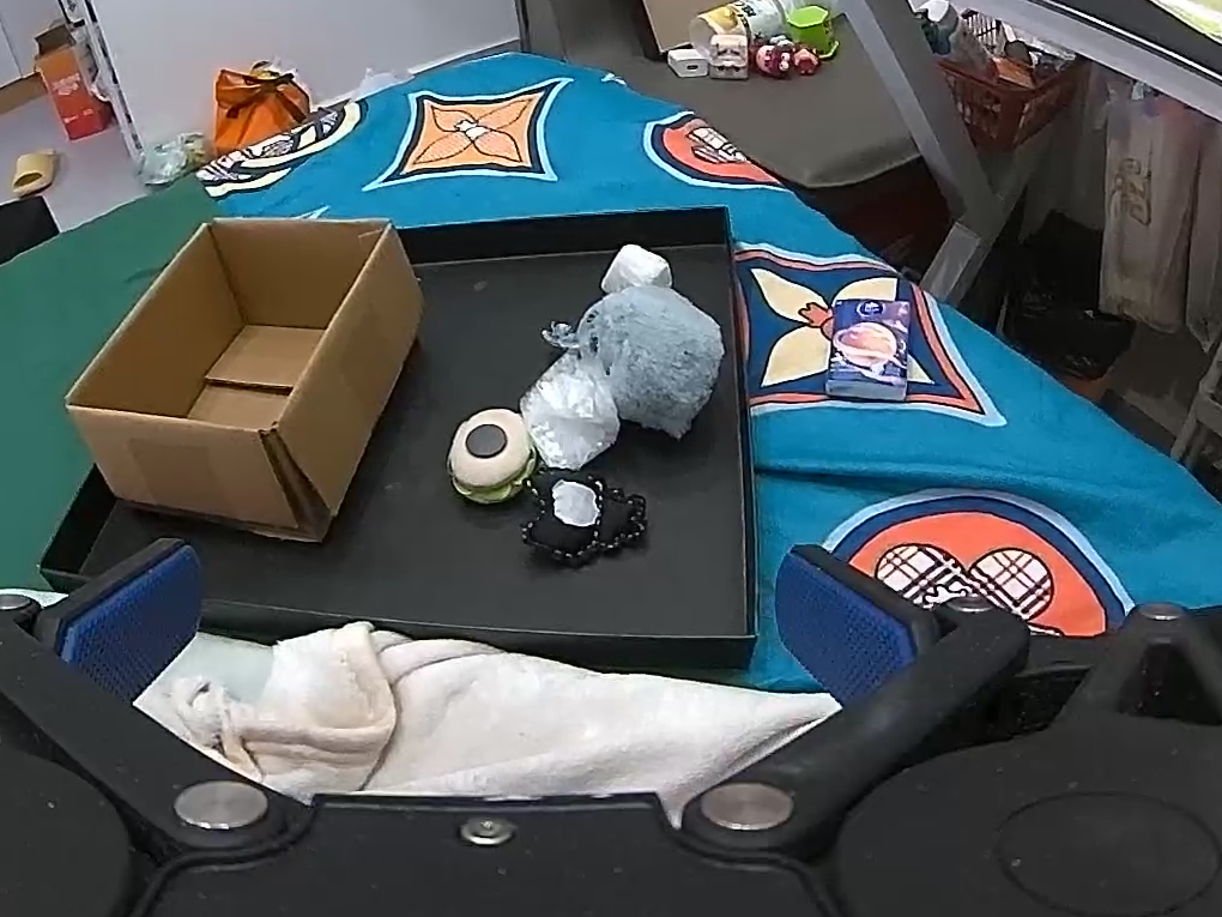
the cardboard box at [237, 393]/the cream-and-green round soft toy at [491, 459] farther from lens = cardboard box
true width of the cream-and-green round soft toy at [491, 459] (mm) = 50
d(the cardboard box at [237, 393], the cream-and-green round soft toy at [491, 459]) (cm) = 21.0
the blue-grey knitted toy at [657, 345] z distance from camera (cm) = 48.9
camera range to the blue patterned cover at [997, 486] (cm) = 43.7
